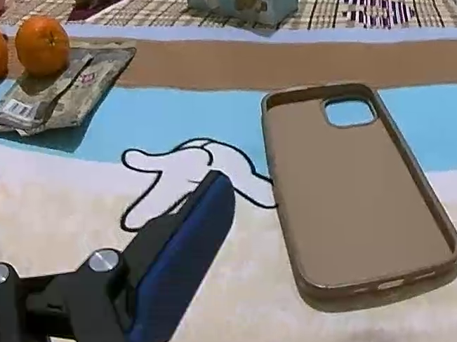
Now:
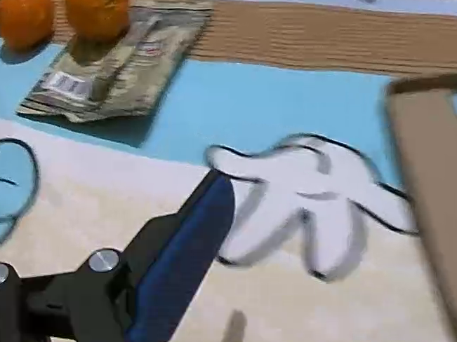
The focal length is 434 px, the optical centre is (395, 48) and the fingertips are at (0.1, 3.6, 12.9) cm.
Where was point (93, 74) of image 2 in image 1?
[39, 100]
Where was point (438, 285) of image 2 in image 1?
[286, 247]
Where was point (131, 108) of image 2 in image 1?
[66, 123]
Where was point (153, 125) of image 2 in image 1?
[83, 135]
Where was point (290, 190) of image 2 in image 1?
[184, 179]
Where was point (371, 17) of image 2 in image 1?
[264, 47]
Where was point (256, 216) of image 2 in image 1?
[155, 198]
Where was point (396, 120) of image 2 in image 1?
[268, 125]
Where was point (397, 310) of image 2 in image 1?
[253, 267]
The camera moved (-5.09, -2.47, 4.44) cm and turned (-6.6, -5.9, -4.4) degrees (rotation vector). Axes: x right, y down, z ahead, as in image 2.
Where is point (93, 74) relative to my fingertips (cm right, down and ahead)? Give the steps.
Same point in image 1: (39, 100)
Lens distortion: too large to triangulate
Depth by eye ~ 21.4 cm
Right of the camera ~ -18.1 cm
Down from the camera ~ 1.6 cm
From the fingertips = (right, down, depth) - fingertips = (-18.1, 1.6, 21.4) - (0.1, 3.6, 12.9) = (-18.2, -2.0, 8.5) cm
Between the fingers? no
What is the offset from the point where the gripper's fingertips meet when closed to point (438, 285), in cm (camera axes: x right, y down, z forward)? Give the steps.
Same point in image 1: (286, 247)
Lens distortion: too large to triangulate
Depth by eye ~ 14.6 cm
Right of the camera ~ 1.6 cm
Down from the camera ~ 9.0 cm
From the fingertips = (right, down, depth) - fingertips = (1.6, 9.0, 14.6) - (0.1, 3.6, 12.9) = (1.5, 5.4, 1.7) cm
Between the fingers? no
